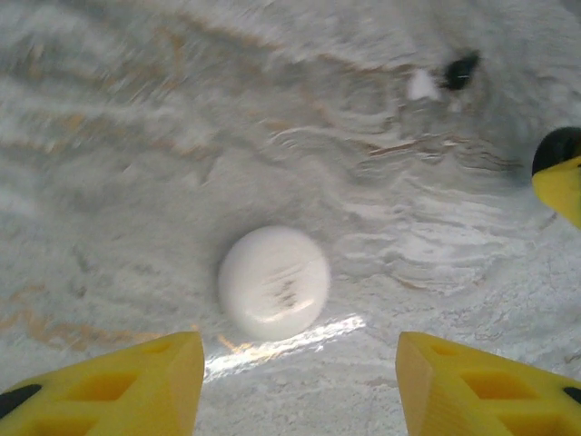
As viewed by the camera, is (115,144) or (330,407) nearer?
(115,144)

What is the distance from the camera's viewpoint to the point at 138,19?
0.452 ft

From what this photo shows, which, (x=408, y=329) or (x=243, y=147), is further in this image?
(x=408, y=329)

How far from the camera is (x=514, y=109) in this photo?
236 mm

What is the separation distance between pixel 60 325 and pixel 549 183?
248 mm

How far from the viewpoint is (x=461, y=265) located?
22.1cm

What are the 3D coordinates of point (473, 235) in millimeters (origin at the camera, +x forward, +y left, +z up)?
(224, -113, -11)

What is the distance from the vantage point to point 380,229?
0.633 ft

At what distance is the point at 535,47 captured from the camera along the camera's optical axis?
0.242 metres

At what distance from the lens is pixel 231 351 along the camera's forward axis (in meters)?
0.160

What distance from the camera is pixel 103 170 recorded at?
135 millimetres

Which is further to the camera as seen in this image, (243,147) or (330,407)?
(330,407)

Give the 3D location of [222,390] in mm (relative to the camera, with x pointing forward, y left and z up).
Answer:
(160, 32, -77)

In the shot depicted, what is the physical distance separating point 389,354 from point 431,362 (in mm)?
141

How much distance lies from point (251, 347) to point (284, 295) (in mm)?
36

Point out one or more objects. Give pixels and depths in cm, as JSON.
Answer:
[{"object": "charging case", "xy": [273, 282], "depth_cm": 14.5}, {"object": "tiny white earbud", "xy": [422, 85], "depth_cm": 20.0}]

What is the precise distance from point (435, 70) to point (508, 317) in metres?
0.172

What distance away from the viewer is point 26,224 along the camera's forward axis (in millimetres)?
126
